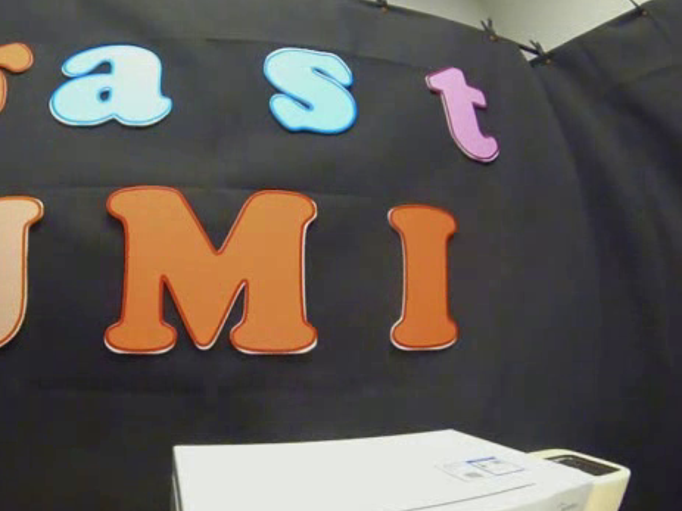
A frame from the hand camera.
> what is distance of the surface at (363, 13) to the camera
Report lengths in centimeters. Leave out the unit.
113.6
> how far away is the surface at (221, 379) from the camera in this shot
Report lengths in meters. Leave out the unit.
0.762
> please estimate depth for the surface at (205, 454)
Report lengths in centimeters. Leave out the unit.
50.4
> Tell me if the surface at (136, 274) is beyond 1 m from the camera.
No.
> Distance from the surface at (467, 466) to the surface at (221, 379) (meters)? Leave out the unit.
0.459
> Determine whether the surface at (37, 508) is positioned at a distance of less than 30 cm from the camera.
No.
